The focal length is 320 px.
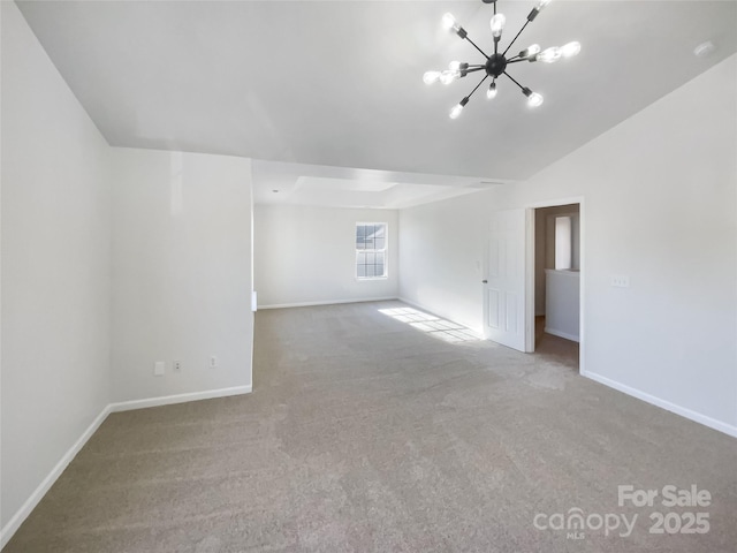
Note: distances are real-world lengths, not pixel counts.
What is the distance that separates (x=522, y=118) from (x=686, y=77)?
126 cm

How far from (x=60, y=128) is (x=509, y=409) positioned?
4.09 metres

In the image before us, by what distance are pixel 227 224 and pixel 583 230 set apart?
12.8 feet

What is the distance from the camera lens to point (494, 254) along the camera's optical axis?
503cm

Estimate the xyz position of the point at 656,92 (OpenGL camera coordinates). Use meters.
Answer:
(2.55, 1.63, -2.81)

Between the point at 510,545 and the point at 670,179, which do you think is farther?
the point at 670,179

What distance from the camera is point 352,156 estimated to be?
11.2 feet

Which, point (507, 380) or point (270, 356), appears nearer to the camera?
point (507, 380)

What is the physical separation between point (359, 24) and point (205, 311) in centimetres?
273

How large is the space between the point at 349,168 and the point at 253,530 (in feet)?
10.9

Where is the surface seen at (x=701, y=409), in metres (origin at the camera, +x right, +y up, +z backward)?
(2.82, -1.13, -2.68)

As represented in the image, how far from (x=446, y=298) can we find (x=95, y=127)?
18.8 feet

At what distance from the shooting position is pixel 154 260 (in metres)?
2.95

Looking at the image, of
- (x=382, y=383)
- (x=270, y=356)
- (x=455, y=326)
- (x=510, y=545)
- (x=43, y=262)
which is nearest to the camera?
(x=510, y=545)

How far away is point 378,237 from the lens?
8.82m

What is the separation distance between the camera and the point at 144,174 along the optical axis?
9.50 ft

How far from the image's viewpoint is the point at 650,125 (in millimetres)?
2965

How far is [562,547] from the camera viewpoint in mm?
1573

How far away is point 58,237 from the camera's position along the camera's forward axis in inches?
81.3

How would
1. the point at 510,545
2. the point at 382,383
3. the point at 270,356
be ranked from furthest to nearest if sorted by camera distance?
the point at 270,356, the point at 382,383, the point at 510,545

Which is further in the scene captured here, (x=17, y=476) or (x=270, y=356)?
(x=270, y=356)

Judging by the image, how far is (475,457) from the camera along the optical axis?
2.26m

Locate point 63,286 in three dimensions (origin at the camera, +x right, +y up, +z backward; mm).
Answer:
(-2051, -66, -2135)
